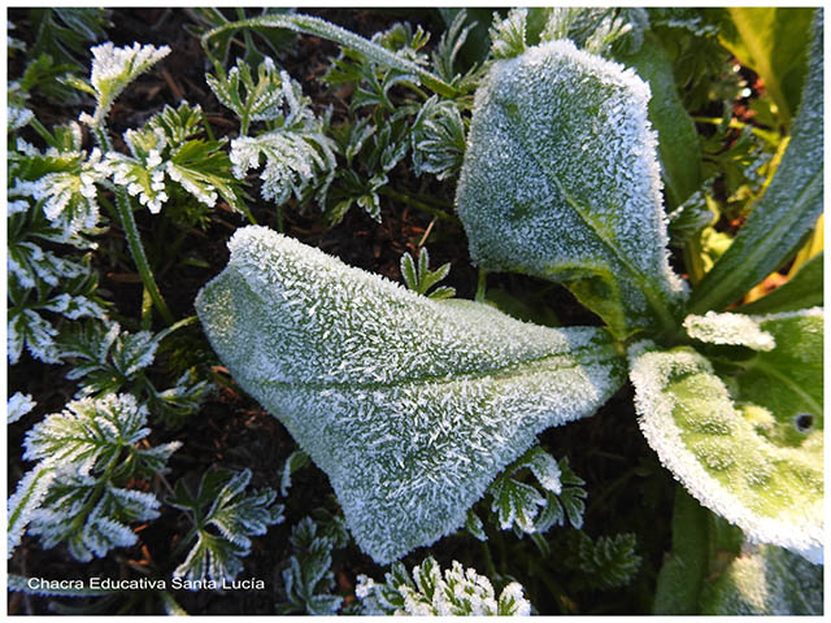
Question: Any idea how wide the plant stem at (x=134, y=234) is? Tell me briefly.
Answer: Around 3 mm, I'd say.

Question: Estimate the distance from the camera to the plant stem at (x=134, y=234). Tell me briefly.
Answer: Its depth is about 243 mm.

